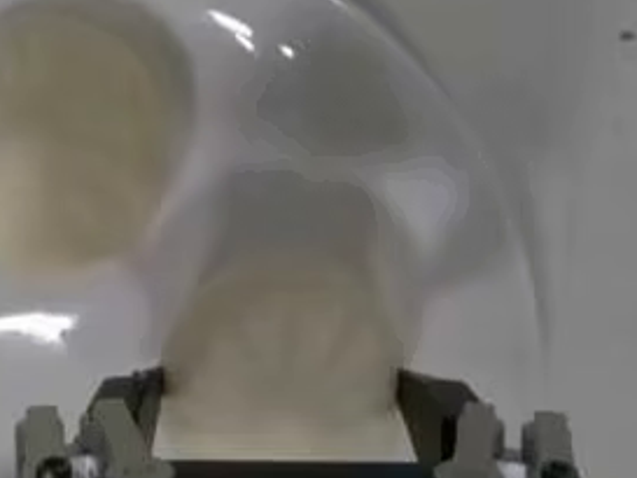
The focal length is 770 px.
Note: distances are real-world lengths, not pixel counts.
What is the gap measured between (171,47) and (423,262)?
112mm

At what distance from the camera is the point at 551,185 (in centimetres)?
28.7

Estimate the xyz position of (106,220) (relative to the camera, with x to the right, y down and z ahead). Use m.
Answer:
(-0.072, -0.006, 0.253)

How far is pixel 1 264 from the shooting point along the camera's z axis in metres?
0.250

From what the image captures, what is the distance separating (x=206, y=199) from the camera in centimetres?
25.9

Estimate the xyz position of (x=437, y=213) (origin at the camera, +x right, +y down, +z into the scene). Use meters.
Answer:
(0.039, -0.009, 0.264)

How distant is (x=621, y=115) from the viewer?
288mm

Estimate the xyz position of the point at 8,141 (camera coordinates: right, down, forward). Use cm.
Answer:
(-10.3, -3.2, 24.3)

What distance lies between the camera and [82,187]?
25.0cm

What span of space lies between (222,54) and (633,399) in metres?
0.199

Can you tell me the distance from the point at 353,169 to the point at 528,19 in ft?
0.281

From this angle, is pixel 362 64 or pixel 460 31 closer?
pixel 362 64

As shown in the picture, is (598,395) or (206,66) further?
(598,395)

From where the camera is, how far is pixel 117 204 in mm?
253

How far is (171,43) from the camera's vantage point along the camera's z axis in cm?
24.5

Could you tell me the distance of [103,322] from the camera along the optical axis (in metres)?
0.260

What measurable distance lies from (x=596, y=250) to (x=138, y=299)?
16.8 centimetres

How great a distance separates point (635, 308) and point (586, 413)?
0.043 metres

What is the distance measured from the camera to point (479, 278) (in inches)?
10.60

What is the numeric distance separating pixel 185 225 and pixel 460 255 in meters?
0.095

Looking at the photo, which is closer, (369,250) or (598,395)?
(369,250)
